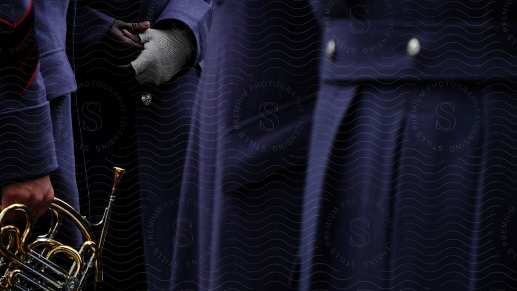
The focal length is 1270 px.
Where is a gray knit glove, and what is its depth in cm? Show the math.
Position in the image: (163, 54)
Opposite edges: (137, 77), (191, 31)
Size in pixels = √((191 − 137)² + (77 − 31)²) = 71 px
Real size ≈ 15.6 cm
Depth = focal length × real size ÷ size in pixels = 1270 × 15.6 ÷ 71 = 279.0 cm
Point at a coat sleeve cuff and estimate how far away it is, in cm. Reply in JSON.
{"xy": [16, 146], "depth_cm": 224.5}
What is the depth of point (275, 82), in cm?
224.5
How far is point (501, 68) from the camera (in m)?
2.010
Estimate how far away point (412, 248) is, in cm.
199.3
